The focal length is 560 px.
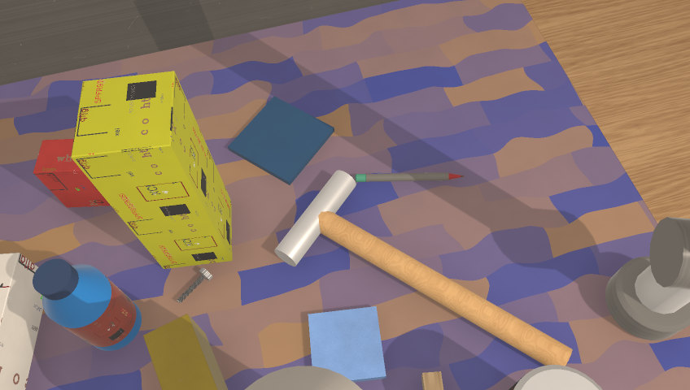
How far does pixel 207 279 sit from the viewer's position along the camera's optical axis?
568 mm

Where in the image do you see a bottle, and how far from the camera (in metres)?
(87, 304), 0.460 metres

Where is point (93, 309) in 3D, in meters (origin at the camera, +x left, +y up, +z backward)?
(0.208, -0.095, -0.464)

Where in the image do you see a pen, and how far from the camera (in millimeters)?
(405, 177), 611 millimeters

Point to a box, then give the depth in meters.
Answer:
(155,167), 0.419 meters

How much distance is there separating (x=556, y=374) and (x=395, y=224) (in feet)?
0.765

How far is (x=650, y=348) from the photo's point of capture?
0.518m

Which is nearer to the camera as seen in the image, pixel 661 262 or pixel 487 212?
pixel 661 262

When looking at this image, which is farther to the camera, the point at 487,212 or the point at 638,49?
the point at 638,49

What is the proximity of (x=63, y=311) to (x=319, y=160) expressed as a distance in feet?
0.985

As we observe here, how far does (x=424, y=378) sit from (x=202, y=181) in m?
0.261

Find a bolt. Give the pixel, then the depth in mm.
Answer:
[196, 283], 557 mm

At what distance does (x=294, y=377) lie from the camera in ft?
0.895

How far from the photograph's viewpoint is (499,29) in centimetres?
72.5

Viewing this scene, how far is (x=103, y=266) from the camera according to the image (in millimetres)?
580

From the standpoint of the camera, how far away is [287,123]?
653 millimetres

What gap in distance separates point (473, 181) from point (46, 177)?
0.442 m

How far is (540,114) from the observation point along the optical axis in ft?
2.150

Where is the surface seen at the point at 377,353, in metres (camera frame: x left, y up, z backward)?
(-0.030, -0.145, -0.516)

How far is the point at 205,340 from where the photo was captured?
0.520 metres

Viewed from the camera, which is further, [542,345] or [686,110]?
[686,110]
